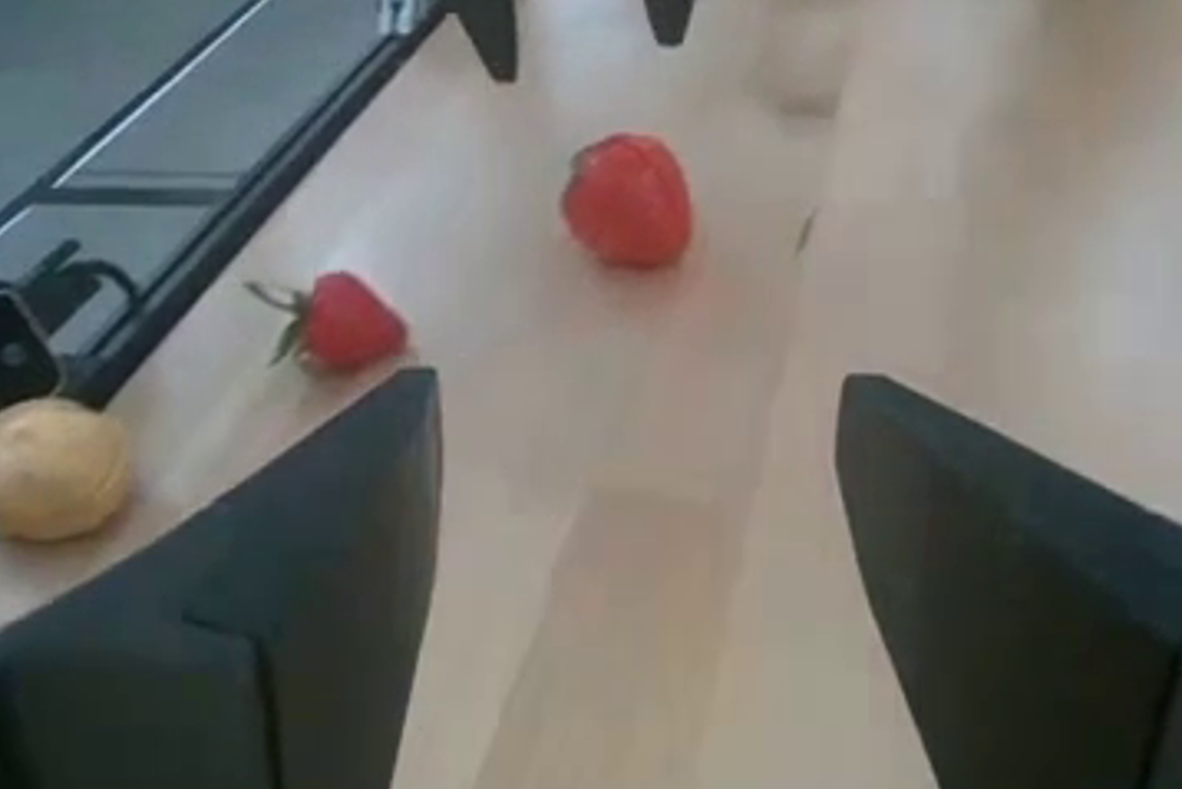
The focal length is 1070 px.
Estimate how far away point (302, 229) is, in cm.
46.6
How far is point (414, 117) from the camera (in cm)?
53.2
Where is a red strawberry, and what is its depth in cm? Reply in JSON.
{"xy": [341, 335], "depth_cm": 36.4}
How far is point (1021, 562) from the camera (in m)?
0.08
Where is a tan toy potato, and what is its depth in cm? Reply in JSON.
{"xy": [41, 477], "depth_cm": 31.5}
